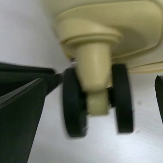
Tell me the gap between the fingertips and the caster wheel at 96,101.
0.019 m
